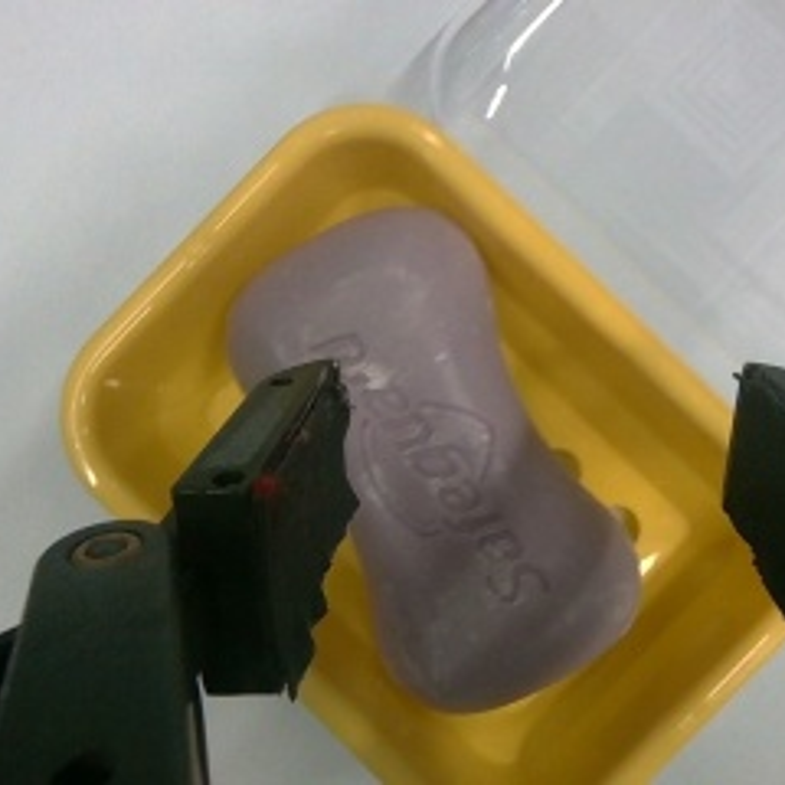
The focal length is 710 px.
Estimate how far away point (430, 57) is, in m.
0.164
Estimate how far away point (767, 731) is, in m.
0.162
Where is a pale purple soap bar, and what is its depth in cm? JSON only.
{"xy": [502, 564], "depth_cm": 12.6}
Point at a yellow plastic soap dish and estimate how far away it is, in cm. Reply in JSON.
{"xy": [626, 410], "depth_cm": 14.6}
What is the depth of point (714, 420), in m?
0.129
